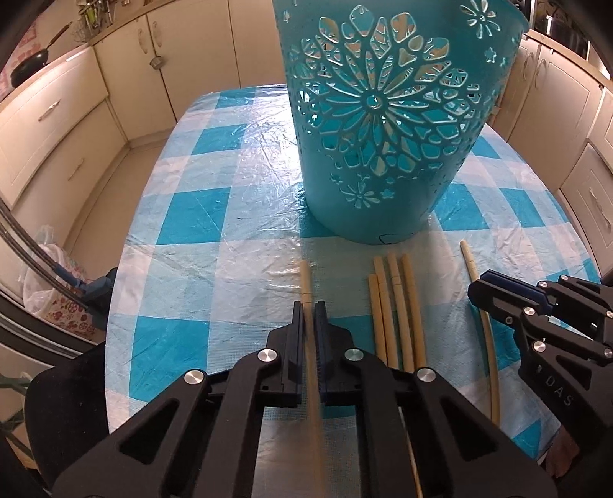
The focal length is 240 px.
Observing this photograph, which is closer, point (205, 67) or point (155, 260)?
point (155, 260)

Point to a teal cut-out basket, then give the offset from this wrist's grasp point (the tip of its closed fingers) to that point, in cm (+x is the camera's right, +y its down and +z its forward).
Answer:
[387,126], offset (3.2, -8.2, -5.2)

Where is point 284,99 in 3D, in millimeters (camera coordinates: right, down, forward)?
(-28, -205, 276)

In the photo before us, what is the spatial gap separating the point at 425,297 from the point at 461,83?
120 millimetres

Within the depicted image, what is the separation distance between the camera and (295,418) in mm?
97

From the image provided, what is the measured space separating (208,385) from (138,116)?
1.37 meters

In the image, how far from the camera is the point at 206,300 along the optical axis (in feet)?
0.44

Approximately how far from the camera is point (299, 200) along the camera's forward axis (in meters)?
0.18

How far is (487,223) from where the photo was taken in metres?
0.16

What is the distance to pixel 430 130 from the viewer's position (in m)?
0.07

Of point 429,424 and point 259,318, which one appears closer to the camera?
point 429,424

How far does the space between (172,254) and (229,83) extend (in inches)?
40.13

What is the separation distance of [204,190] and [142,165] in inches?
43.66

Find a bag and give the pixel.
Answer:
(38, 298)

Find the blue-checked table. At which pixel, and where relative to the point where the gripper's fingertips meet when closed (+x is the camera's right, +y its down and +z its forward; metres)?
[215,215], offset (-0.068, -0.061, 0.040)

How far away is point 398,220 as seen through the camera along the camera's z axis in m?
0.13

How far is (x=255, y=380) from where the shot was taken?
0.06m

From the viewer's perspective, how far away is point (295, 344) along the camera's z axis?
0.09 meters

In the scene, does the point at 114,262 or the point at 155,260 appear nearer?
the point at 155,260

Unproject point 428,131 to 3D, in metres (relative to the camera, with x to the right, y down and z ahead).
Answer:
(0.048, -0.046, 0.075)
